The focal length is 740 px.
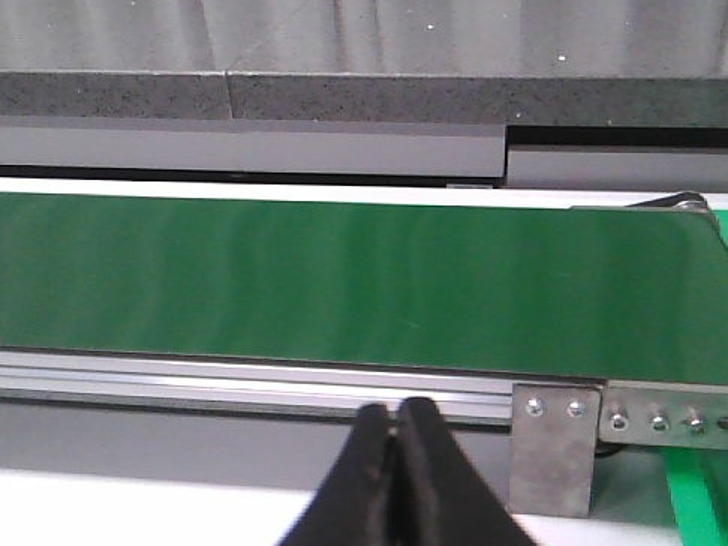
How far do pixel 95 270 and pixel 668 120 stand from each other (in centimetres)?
41.3

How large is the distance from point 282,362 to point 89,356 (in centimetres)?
8.2

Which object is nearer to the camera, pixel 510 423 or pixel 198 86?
pixel 510 423

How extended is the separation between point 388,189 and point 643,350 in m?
0.343

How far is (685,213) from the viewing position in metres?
0.398

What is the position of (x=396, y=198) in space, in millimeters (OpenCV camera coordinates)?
(26, -60, 593)

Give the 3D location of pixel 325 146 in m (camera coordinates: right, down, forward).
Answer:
(-0.031, -0.104, 0.607)

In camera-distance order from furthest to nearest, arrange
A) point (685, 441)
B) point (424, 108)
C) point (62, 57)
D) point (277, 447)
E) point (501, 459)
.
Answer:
point (62, 57) → point (424, 108) → point (277, 447) → point (501, 459) → point (685, 441)

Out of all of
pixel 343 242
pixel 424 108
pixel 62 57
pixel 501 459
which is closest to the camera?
pixel 501 459

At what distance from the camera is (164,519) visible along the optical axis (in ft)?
1.065

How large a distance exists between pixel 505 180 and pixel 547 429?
34.7 centimetres

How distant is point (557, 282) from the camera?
0.344 meters

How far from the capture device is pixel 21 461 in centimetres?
36.1

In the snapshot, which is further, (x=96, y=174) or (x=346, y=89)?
(x=96, y=174)

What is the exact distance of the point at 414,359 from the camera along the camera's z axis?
29.9cm

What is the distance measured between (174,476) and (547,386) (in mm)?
177

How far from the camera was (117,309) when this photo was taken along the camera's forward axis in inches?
13.40

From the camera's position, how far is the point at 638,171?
58.6cm

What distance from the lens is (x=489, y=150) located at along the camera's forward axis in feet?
1.943

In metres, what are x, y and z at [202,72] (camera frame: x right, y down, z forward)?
(-0.126, -0.157, 0.582)

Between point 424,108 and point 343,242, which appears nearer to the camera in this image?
point 343,242

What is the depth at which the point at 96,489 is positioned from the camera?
1.122 ft

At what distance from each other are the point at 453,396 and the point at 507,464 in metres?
0.059
